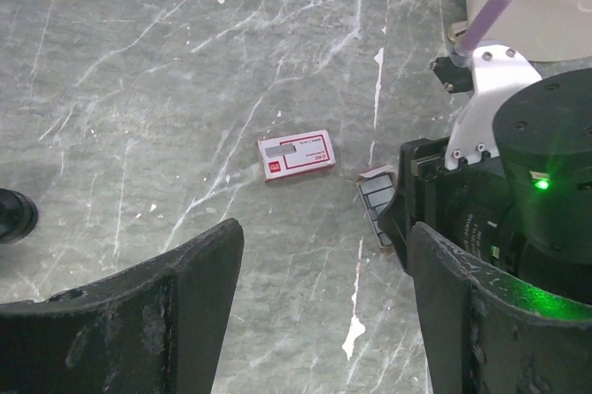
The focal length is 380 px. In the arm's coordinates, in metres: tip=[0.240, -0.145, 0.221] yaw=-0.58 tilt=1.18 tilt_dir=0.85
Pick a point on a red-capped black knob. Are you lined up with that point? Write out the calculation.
Red-capped black knob: at (0, 210)
Going straight down, the gripper lands at: (257, 261)
Error right in the image: about -0.188 m
Error up in the image: about 0.028 m
Image right, in the arm's axes = (cos(yaw), sin(yaw)) = (cos(-0.58), sin(-0.58)) = (0.836, -0.548)
Image up, in the arm's axes = (-sin(yaw), cos(yaw)) = (0.548, 0.836)
Move = error right * image right + error up * image up = -0.188 * (0.836, -0.548) + 0.028 * (0.548, 0.836) = (-0.142, 0.126) m
Goal = tip + move = (0.240, -0.145) + (-0.142, 0.126) = (0.098, -0.019) m
Distance to move = sqrt((-0.142)^2 + 0.126^2) = 0.190 m
Lined up (within 0.02 m)? 0.190 >= 0.02, so no
